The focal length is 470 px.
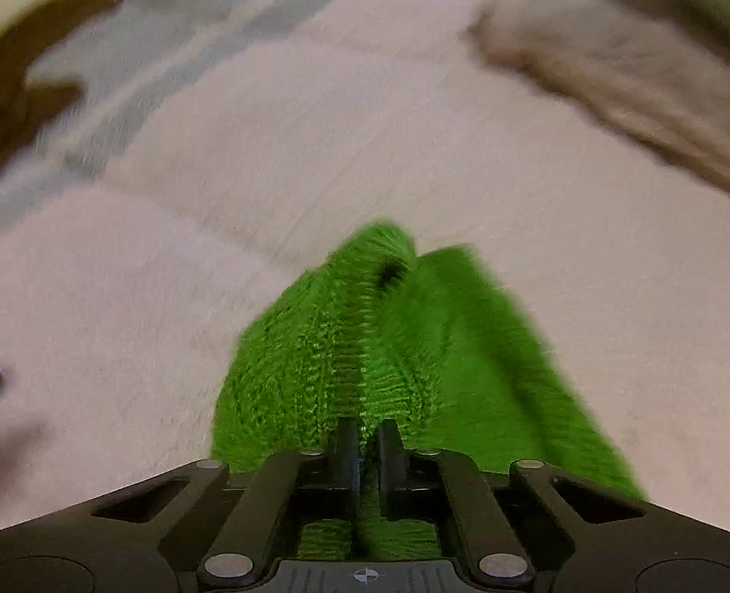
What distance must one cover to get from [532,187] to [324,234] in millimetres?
153

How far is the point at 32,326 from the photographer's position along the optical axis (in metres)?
0.235

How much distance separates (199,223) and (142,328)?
8.0 centimetres

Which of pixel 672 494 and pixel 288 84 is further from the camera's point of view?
pixel 288 84

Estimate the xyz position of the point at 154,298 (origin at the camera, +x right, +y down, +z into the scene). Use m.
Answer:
(-0.122, 0.000, 0.251)

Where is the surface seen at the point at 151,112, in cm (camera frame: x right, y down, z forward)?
(-18.6, -16.2, 35.4)

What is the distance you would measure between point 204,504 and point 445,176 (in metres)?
0.281

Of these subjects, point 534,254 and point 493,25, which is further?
point 493,25

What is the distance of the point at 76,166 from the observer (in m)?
0.324

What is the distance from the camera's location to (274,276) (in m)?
0.260

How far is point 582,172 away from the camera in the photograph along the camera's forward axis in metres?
0.329

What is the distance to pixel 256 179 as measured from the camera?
0.998 ft

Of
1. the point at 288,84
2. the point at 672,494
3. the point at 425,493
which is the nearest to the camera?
the point at 425,493

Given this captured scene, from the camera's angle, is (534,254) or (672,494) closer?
(672,494)

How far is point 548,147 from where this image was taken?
343 millimetres

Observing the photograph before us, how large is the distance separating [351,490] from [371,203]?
230 millimetres

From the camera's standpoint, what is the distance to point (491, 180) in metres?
0.313

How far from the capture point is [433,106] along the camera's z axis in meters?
0.360

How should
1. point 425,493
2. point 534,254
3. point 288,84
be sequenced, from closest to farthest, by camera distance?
point 425,493
point 534,254
point 288,84

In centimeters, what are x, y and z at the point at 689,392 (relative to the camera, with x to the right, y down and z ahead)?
(19.7, 5.6, 22.9)

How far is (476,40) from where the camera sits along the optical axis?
0.436m

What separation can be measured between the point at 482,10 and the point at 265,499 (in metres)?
0.583

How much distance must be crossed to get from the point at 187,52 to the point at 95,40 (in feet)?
0.692
